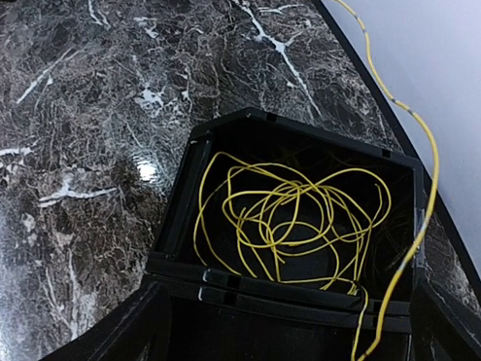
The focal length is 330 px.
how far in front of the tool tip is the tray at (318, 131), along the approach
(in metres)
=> 0.151 metres
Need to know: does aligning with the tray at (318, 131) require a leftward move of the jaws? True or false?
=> False
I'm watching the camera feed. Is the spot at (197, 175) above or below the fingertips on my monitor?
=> Above
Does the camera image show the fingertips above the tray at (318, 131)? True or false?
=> False
